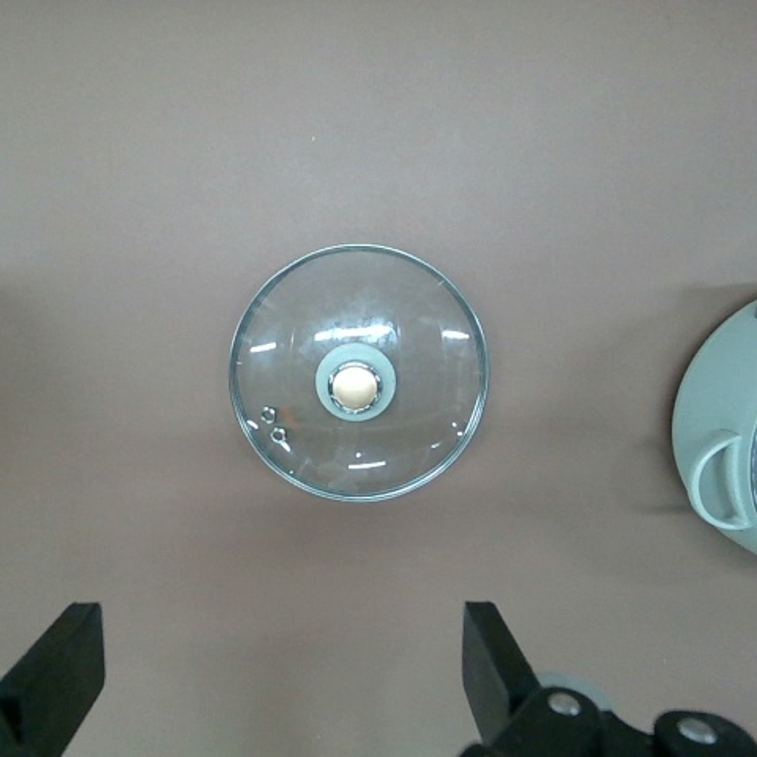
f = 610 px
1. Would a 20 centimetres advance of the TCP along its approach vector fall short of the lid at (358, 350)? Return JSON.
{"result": true}
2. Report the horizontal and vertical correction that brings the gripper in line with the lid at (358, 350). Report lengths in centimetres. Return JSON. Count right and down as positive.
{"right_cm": 4.2, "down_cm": -5.9}
